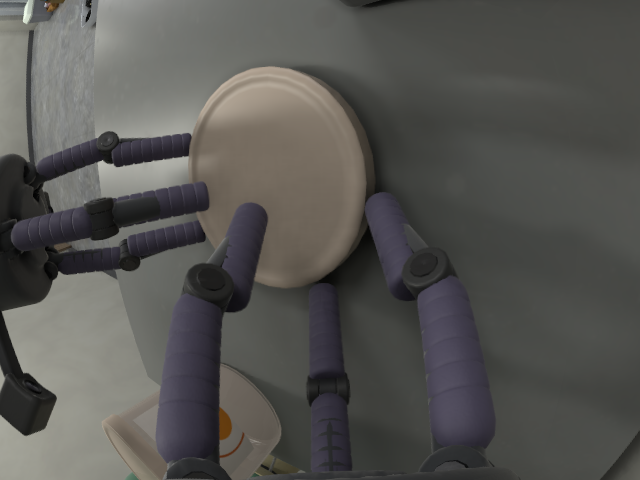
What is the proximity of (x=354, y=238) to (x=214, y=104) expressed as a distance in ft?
0.323

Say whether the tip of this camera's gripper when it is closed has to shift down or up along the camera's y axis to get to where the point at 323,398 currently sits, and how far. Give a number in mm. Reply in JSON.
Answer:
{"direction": "down", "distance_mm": 52}

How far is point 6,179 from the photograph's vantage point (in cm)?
10.4

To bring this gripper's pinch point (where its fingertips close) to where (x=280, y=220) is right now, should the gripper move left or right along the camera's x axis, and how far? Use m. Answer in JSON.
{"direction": "left", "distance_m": 0.018}

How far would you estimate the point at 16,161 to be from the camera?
0.116 m

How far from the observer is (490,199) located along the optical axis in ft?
0.380

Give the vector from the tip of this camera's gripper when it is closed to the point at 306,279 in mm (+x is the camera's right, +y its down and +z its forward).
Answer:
(-6, 11, 23)

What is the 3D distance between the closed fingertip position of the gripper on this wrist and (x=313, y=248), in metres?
0.017

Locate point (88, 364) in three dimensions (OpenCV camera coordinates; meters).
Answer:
(-1.200, 0.646, 1.313)

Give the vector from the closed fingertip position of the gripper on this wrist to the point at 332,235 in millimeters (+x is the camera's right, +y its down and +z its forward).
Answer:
(6, -9, 10)

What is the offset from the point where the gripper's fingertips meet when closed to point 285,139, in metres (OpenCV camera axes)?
(-0.015, -0.051, 0.008)

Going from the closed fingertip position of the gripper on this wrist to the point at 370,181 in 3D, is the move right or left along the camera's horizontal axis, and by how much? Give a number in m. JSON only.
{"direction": "right", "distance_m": 0.020}

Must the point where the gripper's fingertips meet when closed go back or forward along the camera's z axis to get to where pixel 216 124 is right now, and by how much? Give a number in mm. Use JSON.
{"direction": "forward", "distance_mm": 25}

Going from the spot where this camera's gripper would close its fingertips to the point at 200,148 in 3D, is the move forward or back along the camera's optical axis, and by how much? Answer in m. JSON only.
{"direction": "forward", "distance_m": 0.036}

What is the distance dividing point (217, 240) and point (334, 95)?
4.03 inches

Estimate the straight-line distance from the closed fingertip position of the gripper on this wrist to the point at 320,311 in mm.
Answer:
25

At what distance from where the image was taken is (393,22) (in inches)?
4.41

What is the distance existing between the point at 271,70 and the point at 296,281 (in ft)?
0.324

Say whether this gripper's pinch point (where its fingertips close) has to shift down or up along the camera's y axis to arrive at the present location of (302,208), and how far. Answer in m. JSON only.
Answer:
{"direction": "up", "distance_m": 0.021}

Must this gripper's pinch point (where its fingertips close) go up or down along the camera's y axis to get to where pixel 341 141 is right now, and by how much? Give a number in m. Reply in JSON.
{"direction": "up", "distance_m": 0.046}
